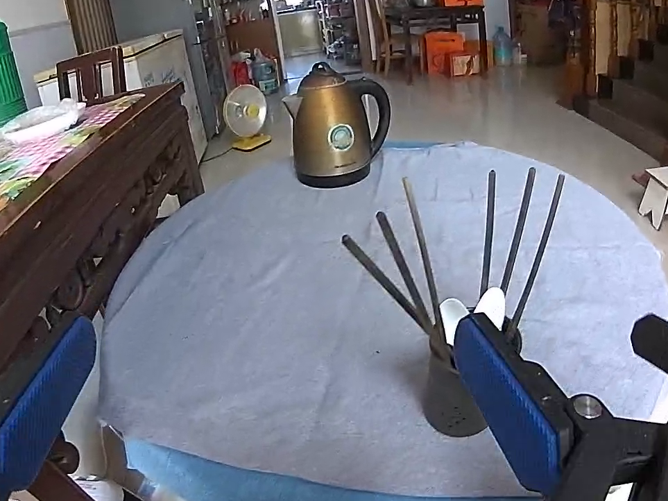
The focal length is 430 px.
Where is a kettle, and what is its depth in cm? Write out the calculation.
Location: (331, 145)
Endpoints: (330, 66), (350, 184)
Apparent size = √((350 − 330)² + (184 − 66)²) = 120 px
Physical size ≈ 23.7 cm
Distance from the camera = focal length × physical size ÷ apparent size = 430 × 23.7 ÷ 120 = 84.9 cm
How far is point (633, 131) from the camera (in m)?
2.015
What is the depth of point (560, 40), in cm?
381.4
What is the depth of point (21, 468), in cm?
6.6
